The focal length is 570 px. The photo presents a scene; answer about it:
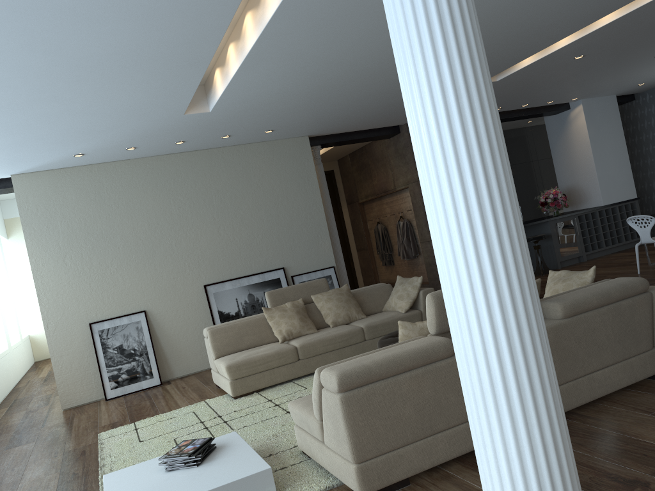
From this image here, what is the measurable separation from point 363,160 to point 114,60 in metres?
7.14

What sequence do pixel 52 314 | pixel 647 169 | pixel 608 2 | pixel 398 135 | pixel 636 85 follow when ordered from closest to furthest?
pixel 608 2, pixel 52 314, pixel 398 135, pixel 636 85, pixel 647 169

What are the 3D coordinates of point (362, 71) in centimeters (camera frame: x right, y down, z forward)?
(36, -178, 580)

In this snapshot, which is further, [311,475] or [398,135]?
[398,135]

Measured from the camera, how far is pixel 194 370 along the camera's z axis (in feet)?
25.2

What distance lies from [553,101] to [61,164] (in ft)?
27.2

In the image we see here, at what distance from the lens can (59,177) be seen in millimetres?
7220

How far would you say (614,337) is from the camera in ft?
12.0

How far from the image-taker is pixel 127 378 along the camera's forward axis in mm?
7208

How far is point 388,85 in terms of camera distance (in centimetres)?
661

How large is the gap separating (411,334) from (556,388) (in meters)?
2.53

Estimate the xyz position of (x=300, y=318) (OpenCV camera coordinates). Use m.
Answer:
(-0.31, 0.82, 6.41)

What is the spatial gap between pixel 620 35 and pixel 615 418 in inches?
197

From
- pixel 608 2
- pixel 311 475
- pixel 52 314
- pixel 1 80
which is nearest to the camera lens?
pixel 311 475

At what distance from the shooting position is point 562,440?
3.34 feet

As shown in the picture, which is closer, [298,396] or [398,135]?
[298,396]

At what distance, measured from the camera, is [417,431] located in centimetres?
307

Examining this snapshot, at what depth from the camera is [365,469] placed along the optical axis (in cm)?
294

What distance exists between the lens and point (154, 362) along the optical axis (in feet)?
24.2

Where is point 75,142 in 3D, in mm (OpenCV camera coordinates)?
(-2744, -1117, 6169)

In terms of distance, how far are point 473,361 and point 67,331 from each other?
710 cm

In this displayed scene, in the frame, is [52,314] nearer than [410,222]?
Yes

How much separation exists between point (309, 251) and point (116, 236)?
270 cm
